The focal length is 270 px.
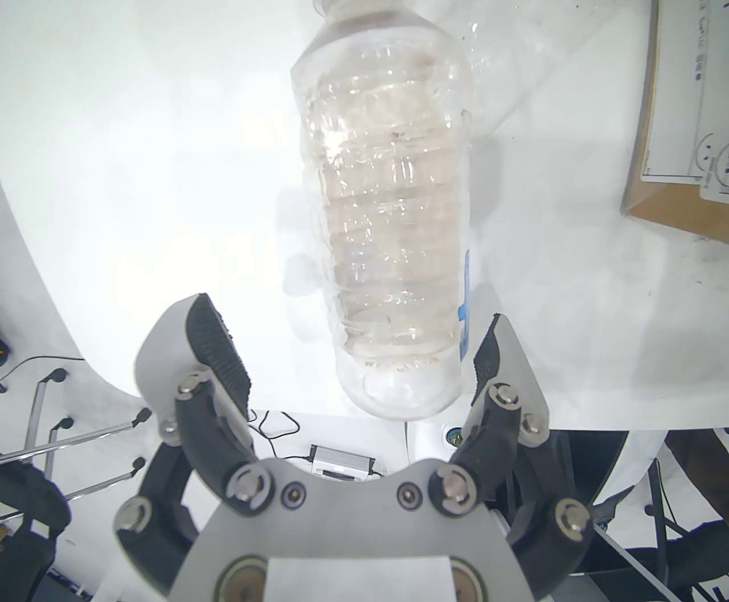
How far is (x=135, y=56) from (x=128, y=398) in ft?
4.772

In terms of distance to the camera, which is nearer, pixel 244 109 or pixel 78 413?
pixel 244 109

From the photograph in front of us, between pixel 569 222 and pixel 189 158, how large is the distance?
204 mm

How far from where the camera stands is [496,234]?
137 millimetres

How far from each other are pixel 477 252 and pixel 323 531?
13.5cm

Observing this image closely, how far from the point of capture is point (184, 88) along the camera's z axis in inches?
5.27

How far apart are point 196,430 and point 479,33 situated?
175mm

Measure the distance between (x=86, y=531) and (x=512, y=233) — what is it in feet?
10.602

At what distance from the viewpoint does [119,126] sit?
0.476ft

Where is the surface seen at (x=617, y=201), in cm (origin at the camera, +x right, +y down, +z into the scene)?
(12.8, -5.0, 12.4)

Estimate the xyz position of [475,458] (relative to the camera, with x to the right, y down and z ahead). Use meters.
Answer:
(0.031, 0.039, 0.067)

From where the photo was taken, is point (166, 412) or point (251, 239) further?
point (251, 239)

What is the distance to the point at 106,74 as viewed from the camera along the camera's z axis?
134 mm

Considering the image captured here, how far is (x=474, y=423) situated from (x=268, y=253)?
136 millimetres

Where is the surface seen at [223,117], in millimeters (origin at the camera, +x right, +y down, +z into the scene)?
(-69, -98, 138)

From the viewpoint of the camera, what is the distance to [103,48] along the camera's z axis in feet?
0.420

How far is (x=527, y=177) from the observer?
12.4 cm

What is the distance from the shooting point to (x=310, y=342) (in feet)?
0.597

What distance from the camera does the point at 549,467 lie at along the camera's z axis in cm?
7.2

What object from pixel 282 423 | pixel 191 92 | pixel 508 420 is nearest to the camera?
pixel 508 420

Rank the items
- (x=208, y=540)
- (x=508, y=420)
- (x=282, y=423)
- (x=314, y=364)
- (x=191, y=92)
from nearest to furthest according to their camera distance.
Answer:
(x=208, y=540) → (x=508, y=420) → (x=191, y=92) → (x=314, y=364) → (x=282, y=423)

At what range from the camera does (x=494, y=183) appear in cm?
12.7

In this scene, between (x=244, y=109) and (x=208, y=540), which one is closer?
(x=208, y=540)
